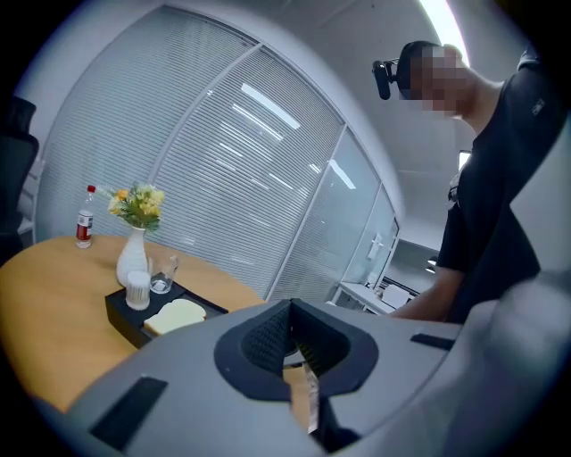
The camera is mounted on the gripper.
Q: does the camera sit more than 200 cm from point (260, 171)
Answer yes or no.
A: no
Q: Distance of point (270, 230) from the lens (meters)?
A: approx. 1.030 m
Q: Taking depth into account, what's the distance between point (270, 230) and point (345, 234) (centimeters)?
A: approx. 98.8 cm
